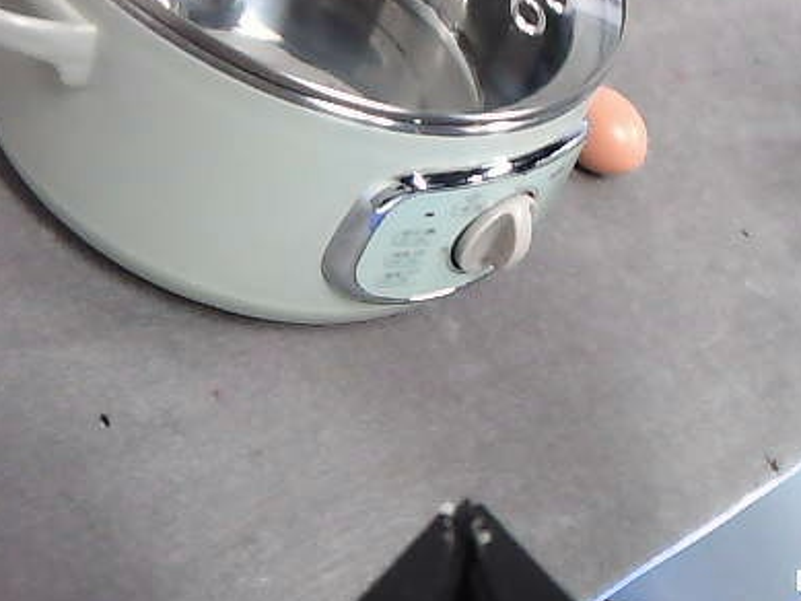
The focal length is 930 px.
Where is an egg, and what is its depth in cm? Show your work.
Position in the image: (616, 147)
Edge pixels: (609, 174), (624, 97)
Span in the image = sqrt((624 - 609)**2 + (174 - 97)**2) = 78 px
Actual span ~ 4.5 cm
Depth = focal length * actual span / span in the image = 930 * 4.5 / 78 = 53.7 cm
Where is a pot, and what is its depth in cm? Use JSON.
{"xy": [295, 79], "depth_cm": 28.1}
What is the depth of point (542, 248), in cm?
49.6
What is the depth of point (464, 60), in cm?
45.4
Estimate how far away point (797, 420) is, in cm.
50.4
